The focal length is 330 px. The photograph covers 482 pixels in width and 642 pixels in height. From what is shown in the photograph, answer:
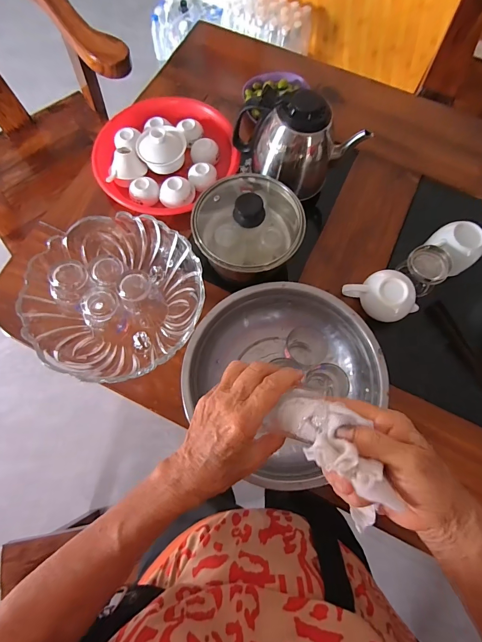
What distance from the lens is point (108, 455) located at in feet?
3.654

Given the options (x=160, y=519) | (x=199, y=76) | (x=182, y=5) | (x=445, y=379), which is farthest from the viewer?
(x=182, y=5)

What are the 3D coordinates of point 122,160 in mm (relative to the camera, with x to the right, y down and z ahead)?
(-203, -274, 571)

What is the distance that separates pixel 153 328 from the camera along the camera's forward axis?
491 millimetres

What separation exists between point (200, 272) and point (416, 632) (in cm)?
105.6

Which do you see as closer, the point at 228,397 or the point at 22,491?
the point at 228,397

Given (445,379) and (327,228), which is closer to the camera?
(445,379)

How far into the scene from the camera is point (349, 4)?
1.283m

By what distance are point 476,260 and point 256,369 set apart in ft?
1.456

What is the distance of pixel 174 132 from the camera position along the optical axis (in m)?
0.597

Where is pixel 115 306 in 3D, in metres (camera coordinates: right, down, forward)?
(-0.156, -0.018, 0.416)

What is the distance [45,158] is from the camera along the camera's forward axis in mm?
1061

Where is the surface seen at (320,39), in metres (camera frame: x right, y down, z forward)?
(0.335, -1.185, 1.402)

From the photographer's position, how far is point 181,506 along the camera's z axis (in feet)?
0.877

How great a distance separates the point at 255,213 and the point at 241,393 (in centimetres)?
26.7

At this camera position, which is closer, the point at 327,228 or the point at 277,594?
the point at 277,594

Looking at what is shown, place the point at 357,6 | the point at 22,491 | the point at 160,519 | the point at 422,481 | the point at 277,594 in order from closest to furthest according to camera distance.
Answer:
the point at 422,481 → the point at 160,519 → the point at 277,594 → the point at 22,491 → the point at 357,6

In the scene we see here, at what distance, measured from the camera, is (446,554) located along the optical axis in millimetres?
252

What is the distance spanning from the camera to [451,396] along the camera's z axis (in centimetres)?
50.8

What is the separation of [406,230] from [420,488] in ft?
1.548

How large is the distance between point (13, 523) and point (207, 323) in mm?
1158

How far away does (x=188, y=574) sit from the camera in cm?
33.7

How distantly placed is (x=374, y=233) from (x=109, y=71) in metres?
0.764
